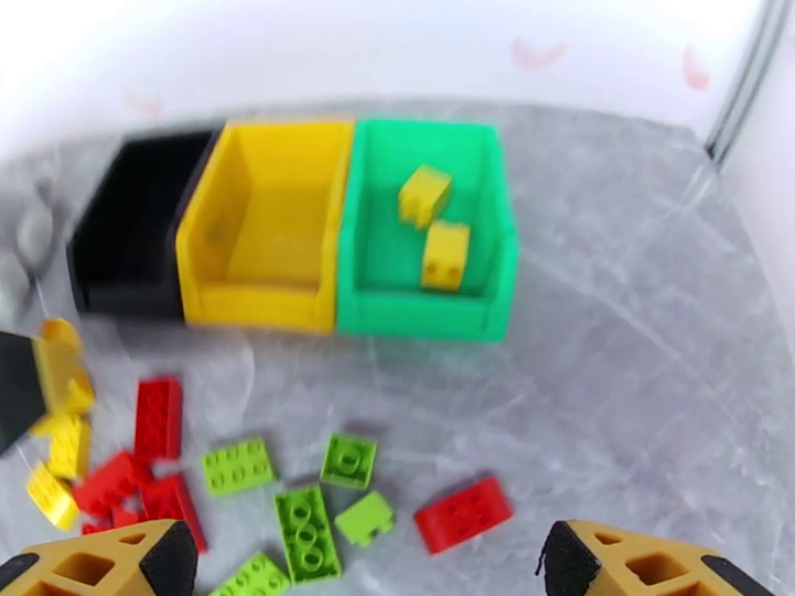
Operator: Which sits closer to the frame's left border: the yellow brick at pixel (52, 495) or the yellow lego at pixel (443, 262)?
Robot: the yellow brick
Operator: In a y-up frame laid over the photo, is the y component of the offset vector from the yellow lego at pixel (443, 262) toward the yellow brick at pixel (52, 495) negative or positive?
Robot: negative
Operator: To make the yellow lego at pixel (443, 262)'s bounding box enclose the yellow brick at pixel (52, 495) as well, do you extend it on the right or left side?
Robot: left
